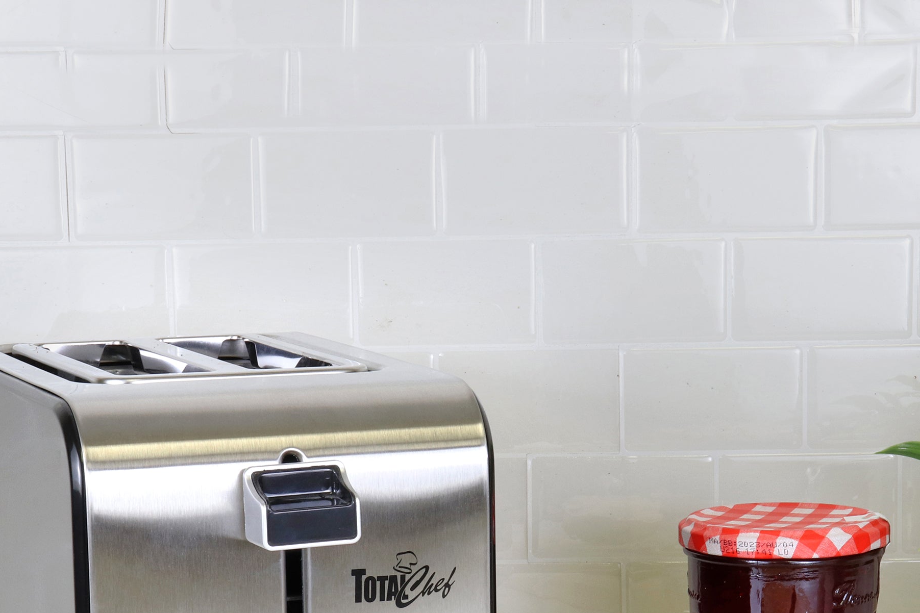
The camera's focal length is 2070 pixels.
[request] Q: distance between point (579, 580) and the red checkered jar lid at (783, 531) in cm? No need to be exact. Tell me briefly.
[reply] Around 21 centimeters, point to point.
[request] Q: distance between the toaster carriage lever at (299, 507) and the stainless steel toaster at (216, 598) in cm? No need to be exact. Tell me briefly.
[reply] Around 5 centimeters, point to point.
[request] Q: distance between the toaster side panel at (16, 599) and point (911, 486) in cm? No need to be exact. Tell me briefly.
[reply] Around 50 centimeters, point to point.
